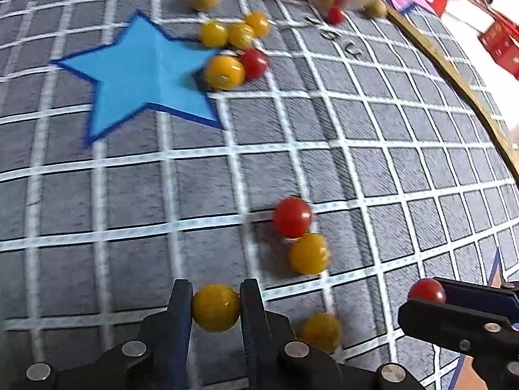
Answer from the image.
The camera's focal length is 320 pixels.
If the red cherry tomato at 294,214 and the round yellow fruit at 214,306 were packed in a box in reverse order from how the photo shows them, which side would the round yellow fruit at 214,306 be on, right or left?
Right
If the photo were a map with north at the top, would the round yellow fruit at 214,306 be south of the red cherry tomato at 294,214?
Yes
